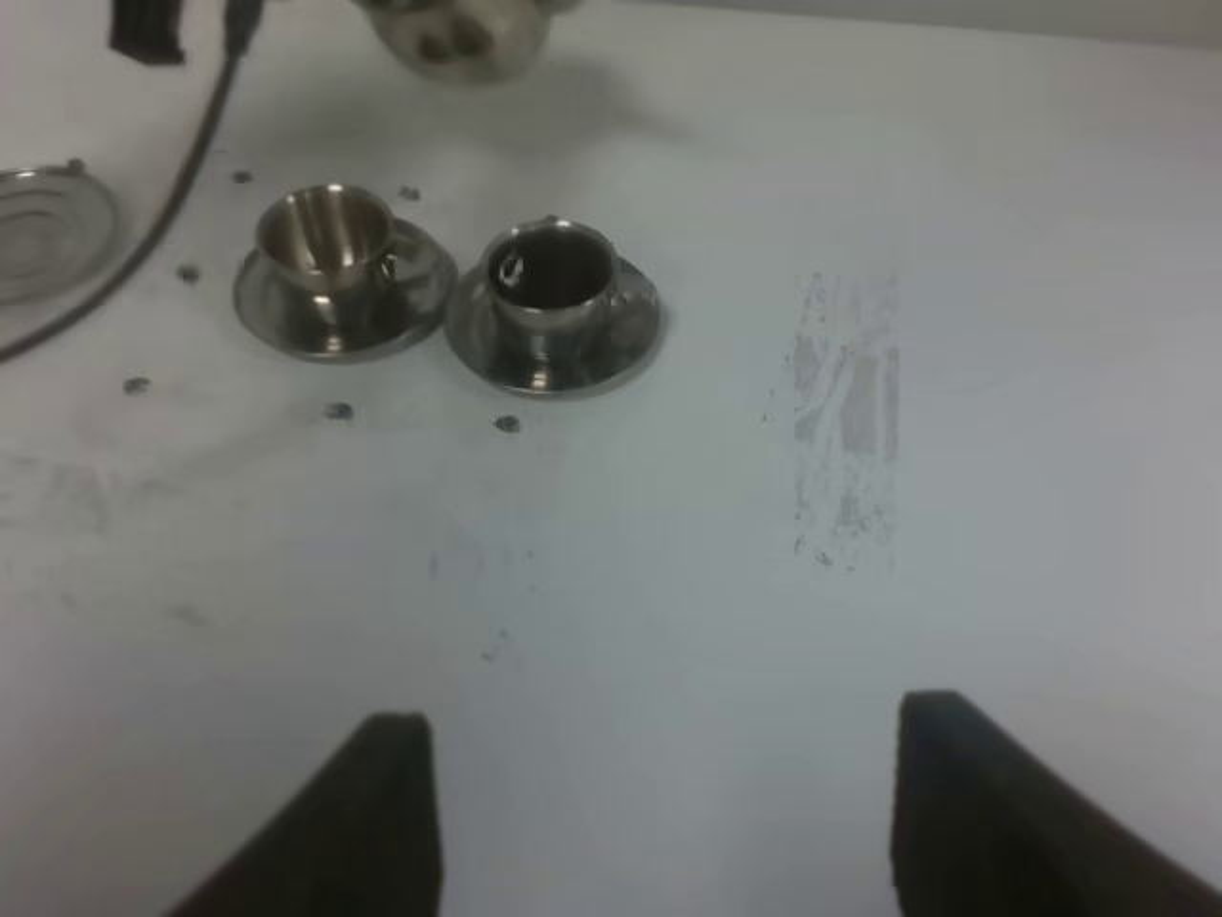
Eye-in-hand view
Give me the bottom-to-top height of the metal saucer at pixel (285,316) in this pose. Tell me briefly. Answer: I'd say 1.5 centimeters.
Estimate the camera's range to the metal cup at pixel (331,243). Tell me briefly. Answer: About 50.5 centimeters from the camera.
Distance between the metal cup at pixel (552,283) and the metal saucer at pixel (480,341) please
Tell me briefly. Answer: ~3.9 centimeters
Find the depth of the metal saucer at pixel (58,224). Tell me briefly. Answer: Around 54.2 centimeters.
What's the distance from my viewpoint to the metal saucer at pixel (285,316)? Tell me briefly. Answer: Approximately 49.7 centimeters.
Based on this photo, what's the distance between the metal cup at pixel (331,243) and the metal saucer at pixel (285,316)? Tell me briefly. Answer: Straight line: 3.8 centimeters.
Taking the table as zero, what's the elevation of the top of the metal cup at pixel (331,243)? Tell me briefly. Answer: It reaches 3.9 centimeters.
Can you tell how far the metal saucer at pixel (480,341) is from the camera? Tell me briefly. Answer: 49.1 centimeters from the camera.
